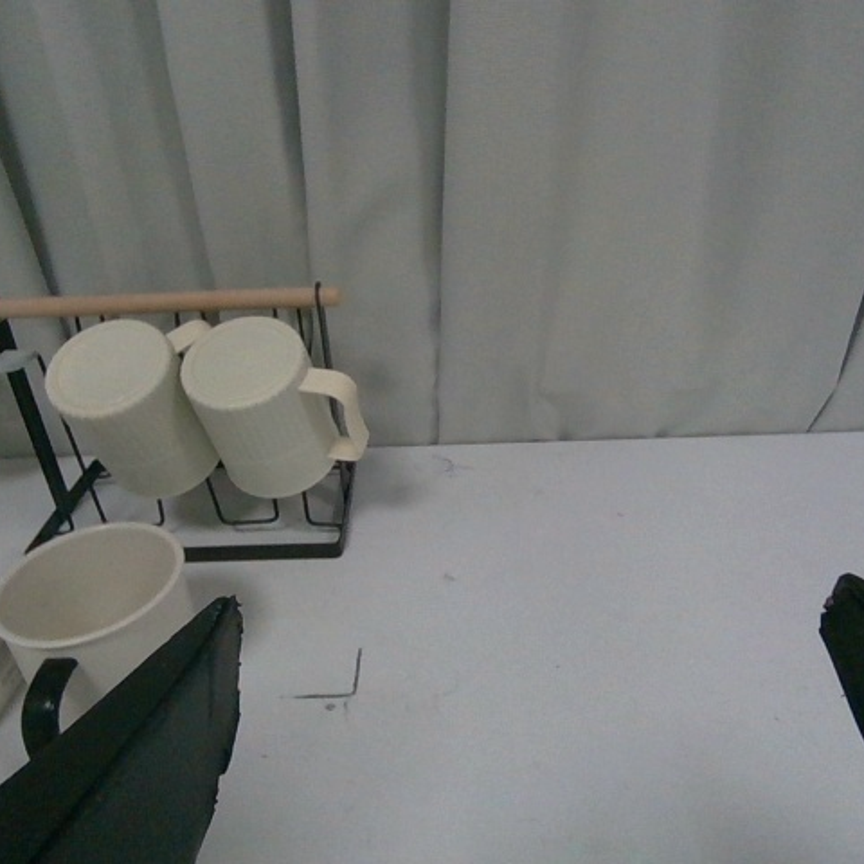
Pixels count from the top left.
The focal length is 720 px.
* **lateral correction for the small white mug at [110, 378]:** 204mm left
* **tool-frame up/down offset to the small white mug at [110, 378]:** 107mm down
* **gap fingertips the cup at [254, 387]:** 335mm
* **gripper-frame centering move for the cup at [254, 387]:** 118mm left / 109mm down
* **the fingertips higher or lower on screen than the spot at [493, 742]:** higher
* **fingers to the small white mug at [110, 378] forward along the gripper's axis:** 302mm
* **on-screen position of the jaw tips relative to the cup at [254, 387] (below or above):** below
